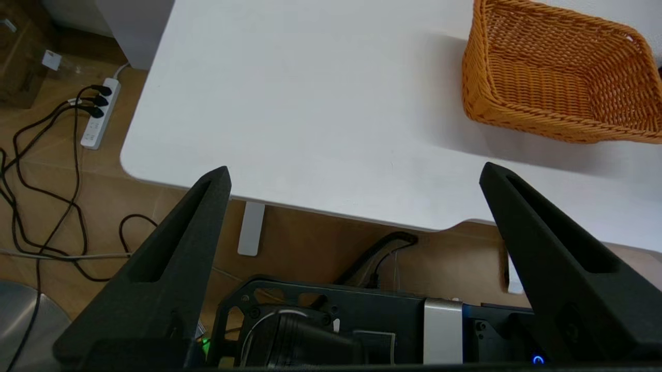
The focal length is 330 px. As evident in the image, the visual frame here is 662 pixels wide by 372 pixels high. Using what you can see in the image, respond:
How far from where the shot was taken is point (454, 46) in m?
0.531

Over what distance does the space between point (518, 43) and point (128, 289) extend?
597 millimetres

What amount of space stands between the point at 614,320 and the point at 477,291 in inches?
46.57

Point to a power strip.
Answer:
[100,122]

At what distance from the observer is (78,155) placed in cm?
102.3

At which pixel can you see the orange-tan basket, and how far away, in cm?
(558, 85), 53.3 cm

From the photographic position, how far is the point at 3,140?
0.989 metres

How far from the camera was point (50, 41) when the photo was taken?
40.50 inches

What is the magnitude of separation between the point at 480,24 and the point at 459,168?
0.626 ft

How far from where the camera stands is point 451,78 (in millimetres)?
511

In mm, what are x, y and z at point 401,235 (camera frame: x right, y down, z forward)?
(215, 149, 1105)

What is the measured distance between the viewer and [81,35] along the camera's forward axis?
112.4 centimetres

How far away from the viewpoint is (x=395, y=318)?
395mm

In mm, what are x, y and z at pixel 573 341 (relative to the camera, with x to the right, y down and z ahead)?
(55, 35, 76)

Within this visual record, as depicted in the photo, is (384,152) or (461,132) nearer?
(384,152)

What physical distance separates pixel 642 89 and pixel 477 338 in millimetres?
436

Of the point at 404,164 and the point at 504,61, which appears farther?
the point at 504,61

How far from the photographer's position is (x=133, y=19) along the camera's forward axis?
943 millimetres

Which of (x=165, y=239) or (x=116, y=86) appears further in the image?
(x=116, y=86)
